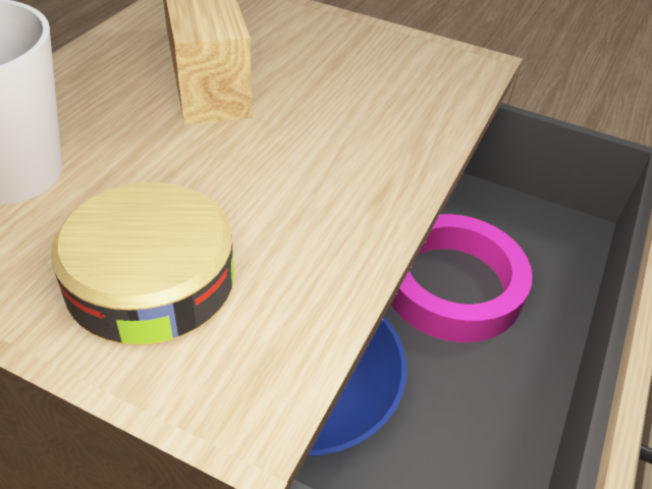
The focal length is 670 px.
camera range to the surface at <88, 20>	142 cm.
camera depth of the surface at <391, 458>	39 cm.
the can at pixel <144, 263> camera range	31 cm.
